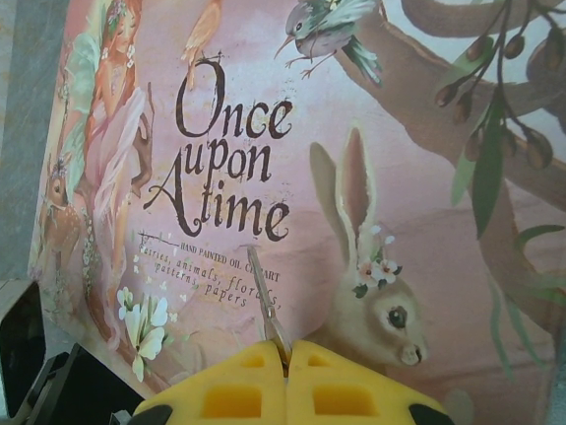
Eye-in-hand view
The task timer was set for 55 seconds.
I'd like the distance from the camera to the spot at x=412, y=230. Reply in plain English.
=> Its depth is about 8.0 cm.
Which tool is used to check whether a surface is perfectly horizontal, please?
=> A spirit level
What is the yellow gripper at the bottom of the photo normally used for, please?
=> Grasping and holding objects
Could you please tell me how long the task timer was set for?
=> The task timer was set for 55 seconds.
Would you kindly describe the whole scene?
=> A yellow gripper holds a thin, shiny object in front of a pinkish illustrated surface. The artwork shows a rabbit with flowers on its head, birds, branches and a figure with long reddish hair, along with decorative lettering. Some dark objects are visible at the lower left.
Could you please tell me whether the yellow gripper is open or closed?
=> Closed, or nearly closed
